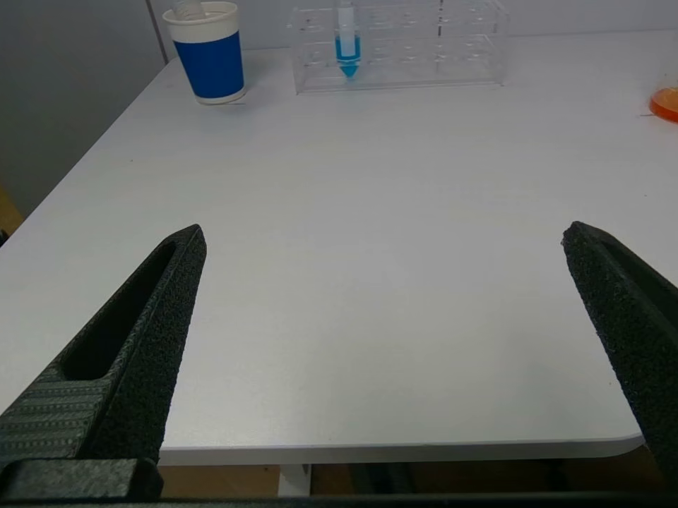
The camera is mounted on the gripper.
Prompt: Depth reading at the counter @ column 359, row 281?
Response: about 29.6 centimetres

Prompt: does pixel column 272, row 93 sit further than 89 centimetres away from the lens
Response: no

Prompt: am i right that pixel column 497, row 91 is further from camera than pixel column 109, row 365
Response: yes

Prompt: Estimate the distance between the camera and pixel column 176, row 432.
Response: about 22.9 centimetres

